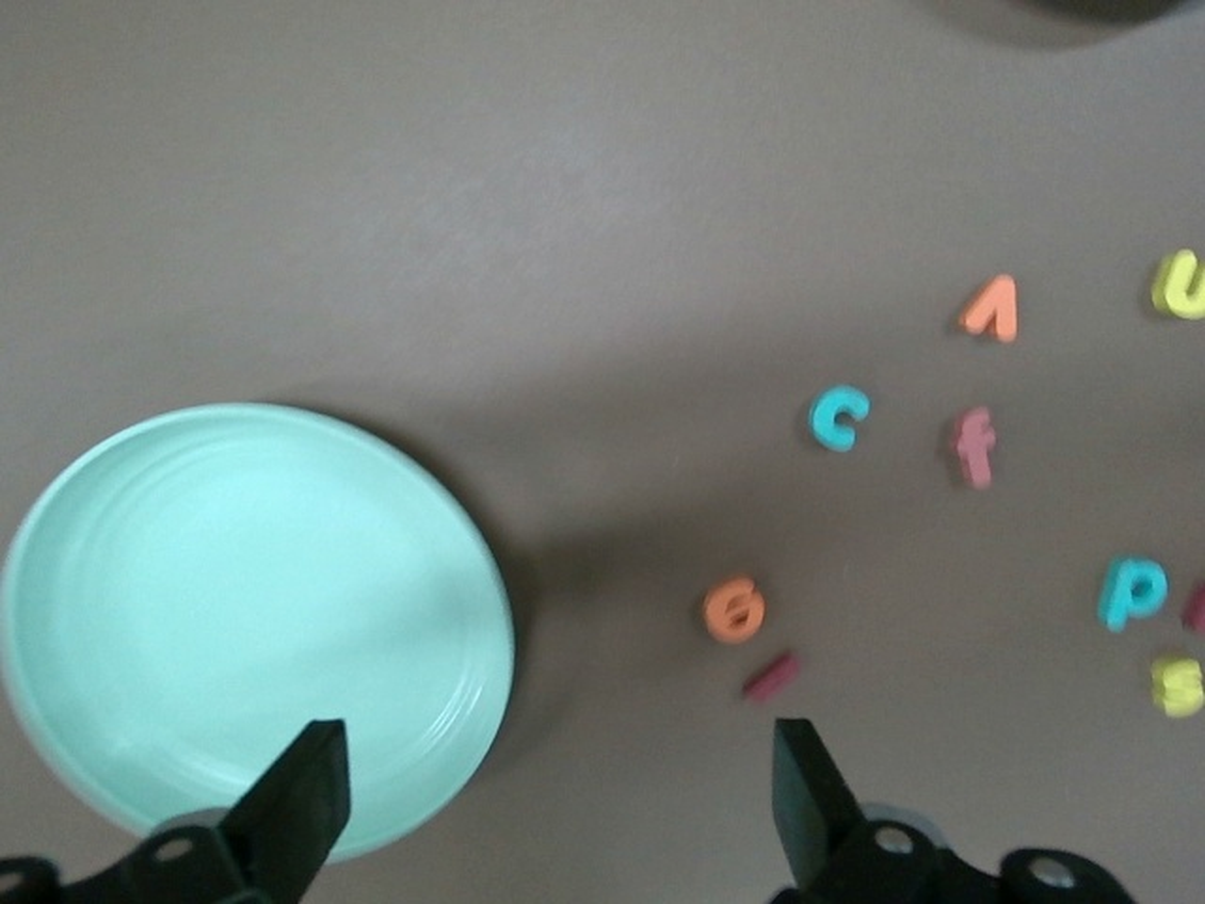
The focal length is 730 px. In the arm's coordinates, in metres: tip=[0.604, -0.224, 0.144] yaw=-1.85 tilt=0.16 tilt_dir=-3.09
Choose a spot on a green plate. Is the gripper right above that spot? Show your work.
Green plate: pixel (240, 573)
Spot straight below the gripper: (565, 523)
Offset right in the picture ≈ -0.136 m
Offset up in the picture ≈ -0.015 m
Picture right, in the arm's axes = (cos(yaw), sin(yaw)) = (cos(-1.85), sin(-1.85)) = (-0.276, -0.961)
Picture up, in the arm's axes = (-sin(yaw), cos(yaw)) = (0.961, -0.276)
Move = offset right × picture right + offset up × picture up = -0.136 × (-0.276, -0.961) + (-0.015) × (0.961, -0.276) = (0.023, 0.135) m
Target = tip + move = (0.604, -0.224) + (0.023, 0.135) = (0.627, -0.089) m
Length of the move = √(0.023² + 0.135²) = 0.137 m
Lined up (within 0.02 m)? 0.137 ≥ 0.02, so no
